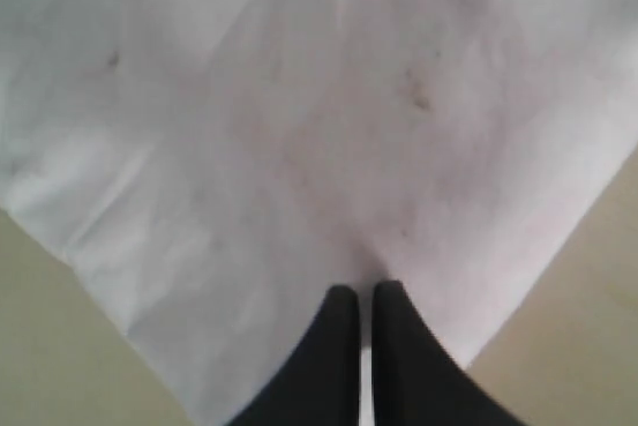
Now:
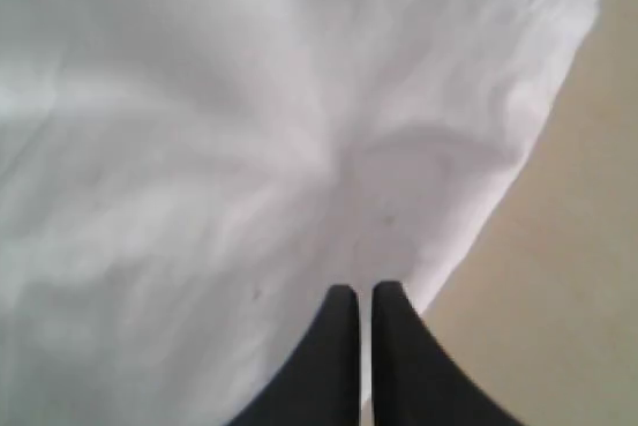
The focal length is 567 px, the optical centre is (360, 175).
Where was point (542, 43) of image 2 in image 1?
out of view
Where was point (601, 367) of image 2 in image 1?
out of view
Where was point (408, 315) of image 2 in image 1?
on the gripper
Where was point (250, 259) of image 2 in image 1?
out of view
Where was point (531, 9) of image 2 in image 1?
out of view
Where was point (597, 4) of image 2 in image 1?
out of view
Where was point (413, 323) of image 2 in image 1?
on the gripper
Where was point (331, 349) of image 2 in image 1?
on the gripper
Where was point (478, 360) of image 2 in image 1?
out of view
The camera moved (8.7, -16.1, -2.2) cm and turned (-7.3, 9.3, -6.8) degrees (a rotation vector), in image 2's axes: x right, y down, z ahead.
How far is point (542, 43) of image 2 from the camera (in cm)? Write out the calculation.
Match in image 1: out of view, so can't triangulate
Estimated depth ≈ 15.6 cm
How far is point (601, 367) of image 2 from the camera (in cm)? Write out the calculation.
Match in image 1: out of view, so can't triangulate
Estimated depth ≈ 15.3 cm
